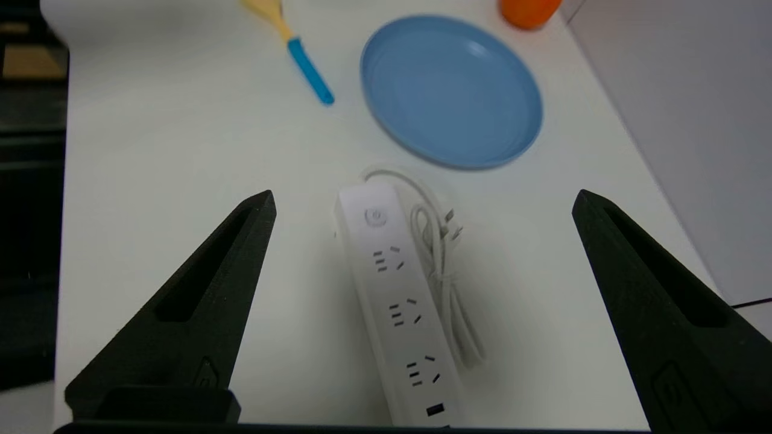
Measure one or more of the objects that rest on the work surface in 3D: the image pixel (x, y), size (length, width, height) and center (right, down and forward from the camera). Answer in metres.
blue plate: [450, 92], [0.197, 0.186, 0.022], [0.072, -0.137, 0.424] m

